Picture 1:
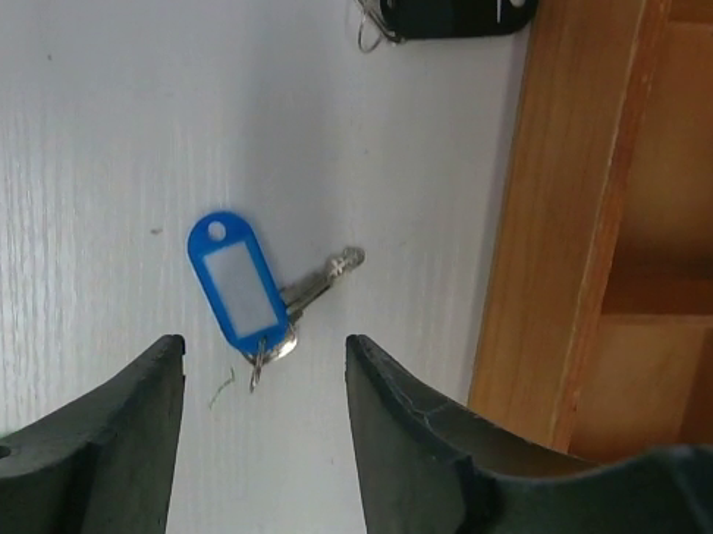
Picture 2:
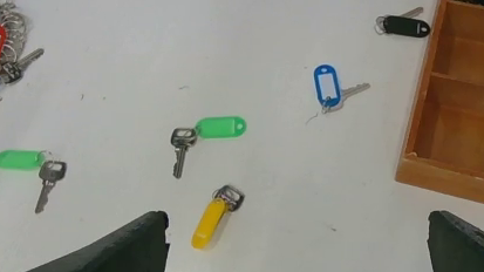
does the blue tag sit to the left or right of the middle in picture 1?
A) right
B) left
B
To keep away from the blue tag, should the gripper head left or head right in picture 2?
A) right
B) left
B
